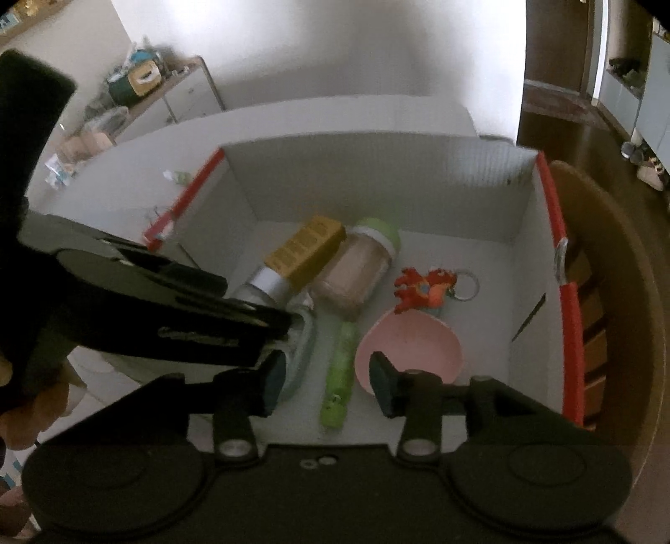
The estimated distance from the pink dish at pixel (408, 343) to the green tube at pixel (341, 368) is 1.9 in.
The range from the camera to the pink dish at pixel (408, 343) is 8.3 in.
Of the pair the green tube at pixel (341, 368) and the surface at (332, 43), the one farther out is the surface at (332, 43).
